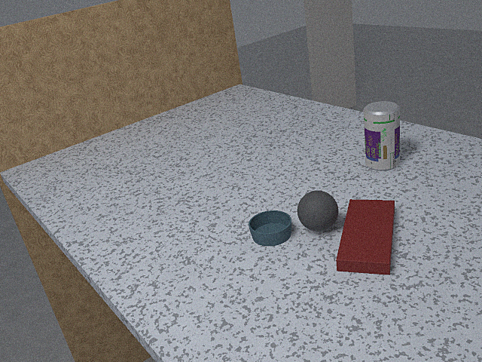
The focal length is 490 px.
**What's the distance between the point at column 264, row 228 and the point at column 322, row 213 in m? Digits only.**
0.11

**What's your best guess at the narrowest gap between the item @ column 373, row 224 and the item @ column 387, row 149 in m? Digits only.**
0.14

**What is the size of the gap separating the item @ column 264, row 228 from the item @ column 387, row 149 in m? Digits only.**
0.24

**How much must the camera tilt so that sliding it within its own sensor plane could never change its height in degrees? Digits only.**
63

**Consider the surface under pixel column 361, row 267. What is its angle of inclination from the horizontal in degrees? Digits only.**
90

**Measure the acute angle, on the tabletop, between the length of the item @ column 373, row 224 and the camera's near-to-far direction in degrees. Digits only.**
22

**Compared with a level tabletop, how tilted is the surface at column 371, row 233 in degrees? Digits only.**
0

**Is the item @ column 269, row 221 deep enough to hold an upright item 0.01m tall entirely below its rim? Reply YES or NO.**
YES

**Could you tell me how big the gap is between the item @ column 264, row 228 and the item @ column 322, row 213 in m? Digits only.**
0.01

